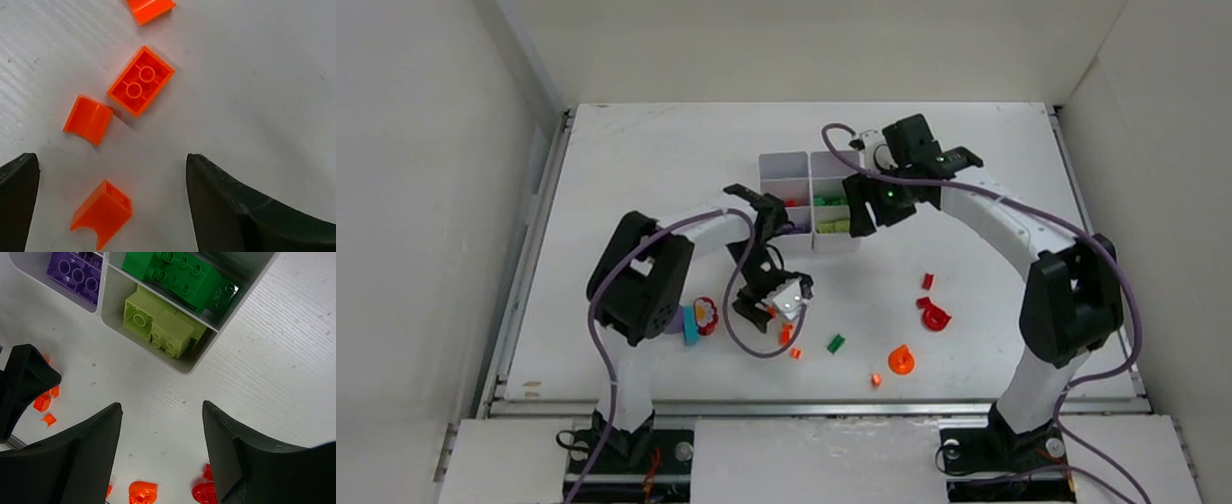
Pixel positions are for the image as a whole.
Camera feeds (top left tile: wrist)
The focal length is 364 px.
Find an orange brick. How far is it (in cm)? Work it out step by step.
Location: (141, 81)
Edge pixels: (122, 106), (159, 57)
Apparent size = √((159 − 122)² + (106 − 57)²) = 61 px
Physical size ≈ 2.3 cm
Depth = focal length × physical size ÷ apparent size = 364 × 2.3 ÷ 61 = 13.7 cm
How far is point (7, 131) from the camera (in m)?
0.155
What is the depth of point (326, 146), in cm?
16.4
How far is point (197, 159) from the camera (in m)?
0.135
